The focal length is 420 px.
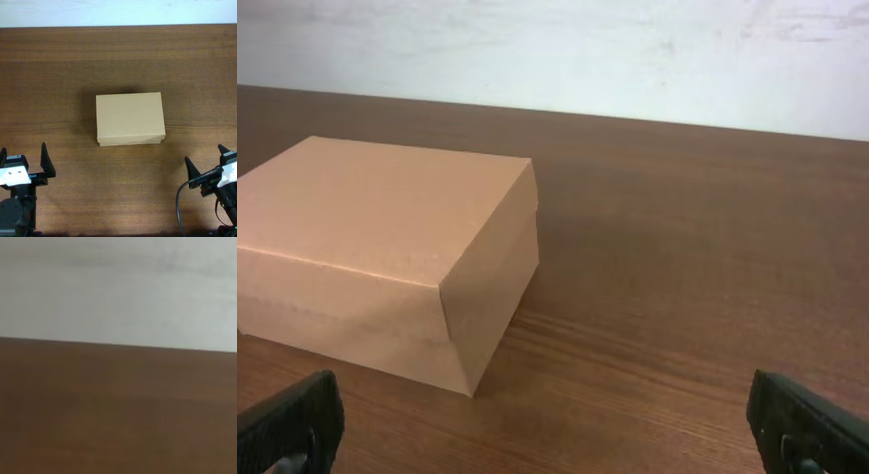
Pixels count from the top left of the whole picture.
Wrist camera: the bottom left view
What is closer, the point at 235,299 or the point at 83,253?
the point at 235,299

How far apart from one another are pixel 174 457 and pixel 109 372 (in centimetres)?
21.5

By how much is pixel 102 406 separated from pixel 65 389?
69mm

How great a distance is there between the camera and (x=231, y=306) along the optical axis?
0.598m

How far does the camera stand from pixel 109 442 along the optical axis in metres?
0.443

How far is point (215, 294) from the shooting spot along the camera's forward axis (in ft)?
1.966

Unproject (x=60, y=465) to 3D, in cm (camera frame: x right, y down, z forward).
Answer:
(-5.3, 10.4, 41.7)

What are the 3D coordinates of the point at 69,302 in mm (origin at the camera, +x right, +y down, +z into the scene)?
(-68, -78, 687)

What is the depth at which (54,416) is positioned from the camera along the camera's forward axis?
0.503 m

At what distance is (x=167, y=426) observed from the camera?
0.456 m

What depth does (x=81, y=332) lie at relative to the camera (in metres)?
0.701

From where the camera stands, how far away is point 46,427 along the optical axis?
482mm

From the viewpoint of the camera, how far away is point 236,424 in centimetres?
44.4

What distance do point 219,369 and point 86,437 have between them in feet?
0.706

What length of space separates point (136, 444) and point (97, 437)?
44 mm

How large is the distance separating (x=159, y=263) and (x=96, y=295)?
112 mm

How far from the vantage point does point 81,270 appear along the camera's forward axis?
65.9 cm

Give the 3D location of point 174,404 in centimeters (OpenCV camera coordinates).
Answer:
(6.5, 5.8, 49.8)

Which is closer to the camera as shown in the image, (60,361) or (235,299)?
(235,299)
